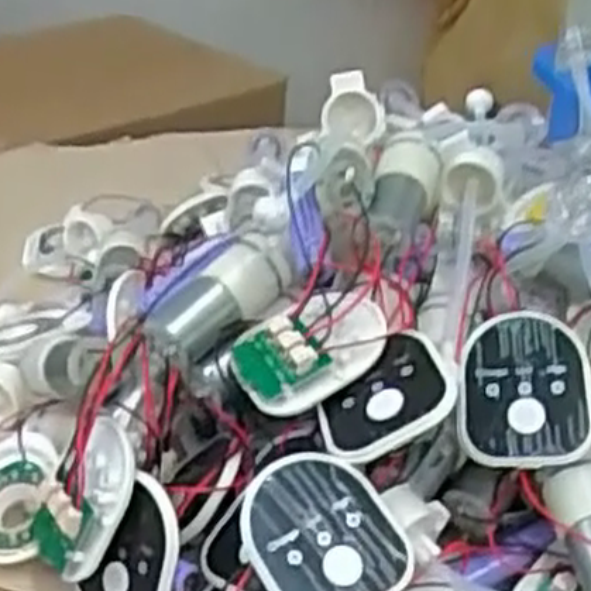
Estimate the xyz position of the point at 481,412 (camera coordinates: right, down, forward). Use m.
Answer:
(0.070, 0.044, 0.417)

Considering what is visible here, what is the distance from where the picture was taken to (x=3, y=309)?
595mm

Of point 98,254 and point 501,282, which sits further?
point 98,254

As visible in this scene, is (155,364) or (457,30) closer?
(155,364)

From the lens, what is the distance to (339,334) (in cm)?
41.5

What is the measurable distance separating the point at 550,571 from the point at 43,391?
0.762 ft

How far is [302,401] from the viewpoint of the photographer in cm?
40.6

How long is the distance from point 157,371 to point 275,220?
0.295ft

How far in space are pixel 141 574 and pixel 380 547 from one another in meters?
0.090

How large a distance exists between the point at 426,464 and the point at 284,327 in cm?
7.4

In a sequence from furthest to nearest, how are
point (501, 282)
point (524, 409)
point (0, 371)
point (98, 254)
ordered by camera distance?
point (98, 254)
point (0, 371)
point (501, 282)
point (524, 409)

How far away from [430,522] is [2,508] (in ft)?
0.576

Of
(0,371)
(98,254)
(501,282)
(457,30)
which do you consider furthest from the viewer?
(457,30)

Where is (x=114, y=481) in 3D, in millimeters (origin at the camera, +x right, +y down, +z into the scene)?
(-65, 67, 399)

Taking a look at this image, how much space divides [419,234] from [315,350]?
9.3 cm

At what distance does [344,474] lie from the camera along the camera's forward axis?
1.248 feet

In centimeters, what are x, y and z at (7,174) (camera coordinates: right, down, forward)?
(-19.7, -8.3, 77.4)

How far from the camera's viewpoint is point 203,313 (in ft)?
1.389

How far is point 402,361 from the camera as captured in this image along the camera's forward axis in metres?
0.409

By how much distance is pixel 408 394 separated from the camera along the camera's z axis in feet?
1.294

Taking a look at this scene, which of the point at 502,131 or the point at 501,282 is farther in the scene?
the point at 502,131

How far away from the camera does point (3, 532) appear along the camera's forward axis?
440 mm

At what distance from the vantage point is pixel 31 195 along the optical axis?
76.5 cm
